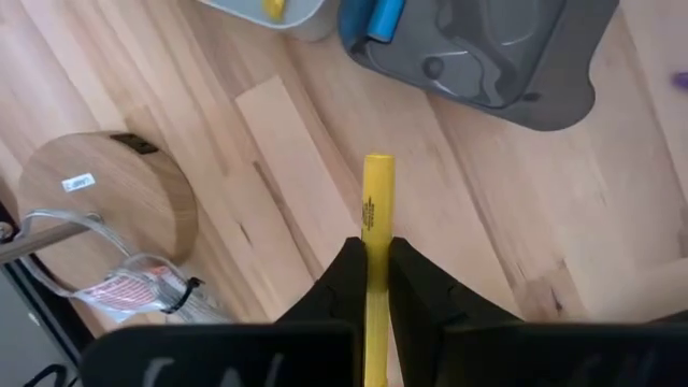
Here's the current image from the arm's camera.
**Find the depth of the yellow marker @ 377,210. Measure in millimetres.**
About 100 mm

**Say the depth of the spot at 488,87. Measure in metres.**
About 0.252 m

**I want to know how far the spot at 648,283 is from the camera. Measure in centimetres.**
About 27.2 cm

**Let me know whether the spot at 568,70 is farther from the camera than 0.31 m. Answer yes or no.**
No

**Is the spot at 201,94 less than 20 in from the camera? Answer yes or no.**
Yes

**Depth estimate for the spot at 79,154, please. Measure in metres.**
About 0.270 m

